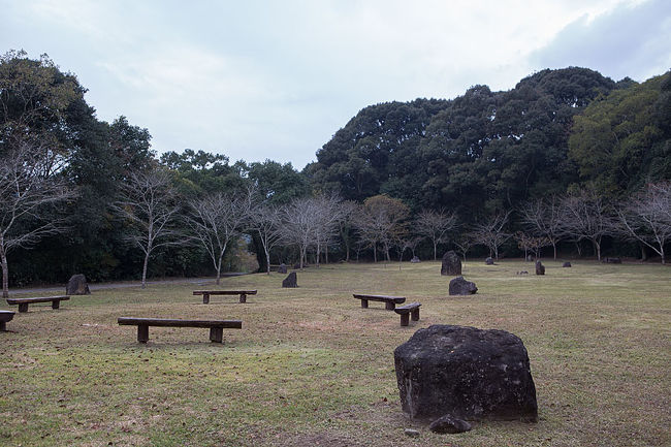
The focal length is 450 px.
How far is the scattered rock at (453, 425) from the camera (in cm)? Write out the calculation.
Edge pixels: (429, 426), (471, 425)
True size ~ 36.6 cm
Apparent size = sqrt((471 - 429)**2 + (426 - 425)**2) = 42 px
Distance = focal length * true size / apparent size = 450 * 36.6 / 42 = 392.1 cm
